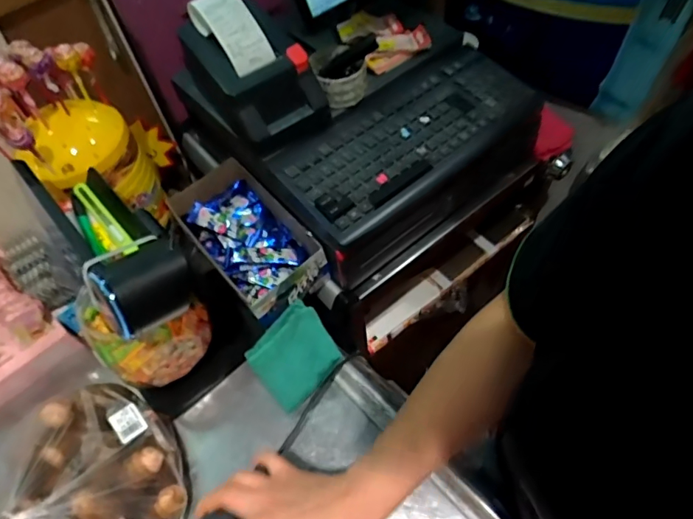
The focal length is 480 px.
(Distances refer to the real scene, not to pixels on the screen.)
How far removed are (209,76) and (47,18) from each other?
21.4cm

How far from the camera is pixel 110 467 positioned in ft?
1.722

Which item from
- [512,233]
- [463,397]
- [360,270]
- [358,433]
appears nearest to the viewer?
[463,397]

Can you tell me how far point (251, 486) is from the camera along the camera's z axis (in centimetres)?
42.1

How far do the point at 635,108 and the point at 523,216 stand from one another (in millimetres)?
285

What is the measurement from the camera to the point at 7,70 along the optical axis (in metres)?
0.496

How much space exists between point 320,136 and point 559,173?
474 mm

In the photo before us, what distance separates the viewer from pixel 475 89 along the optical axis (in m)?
0.708

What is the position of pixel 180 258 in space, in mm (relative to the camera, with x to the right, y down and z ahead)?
(-154, -1, 450)

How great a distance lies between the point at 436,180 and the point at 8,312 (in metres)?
0.569

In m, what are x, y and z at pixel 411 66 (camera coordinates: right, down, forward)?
(0.099, -0.292, 0.735)

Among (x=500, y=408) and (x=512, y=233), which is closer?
(x=500, y=408)

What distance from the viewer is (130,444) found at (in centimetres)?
54.3

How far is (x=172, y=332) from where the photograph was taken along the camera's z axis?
0.567m

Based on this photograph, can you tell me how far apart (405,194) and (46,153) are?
17.03 inches

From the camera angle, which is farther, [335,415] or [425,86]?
[425,86]

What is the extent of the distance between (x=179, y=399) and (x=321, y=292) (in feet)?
0.781

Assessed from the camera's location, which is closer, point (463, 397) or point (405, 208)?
point (463, 397)

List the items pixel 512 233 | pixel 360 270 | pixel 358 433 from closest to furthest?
pixel 358 433, pixel 360 270, pixel 512 233

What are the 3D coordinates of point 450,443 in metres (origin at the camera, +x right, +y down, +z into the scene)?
(0.086, 0.152, 0.400)

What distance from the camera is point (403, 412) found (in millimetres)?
414

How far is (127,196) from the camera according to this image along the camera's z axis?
2.070 feet

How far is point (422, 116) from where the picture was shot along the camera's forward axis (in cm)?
68.9
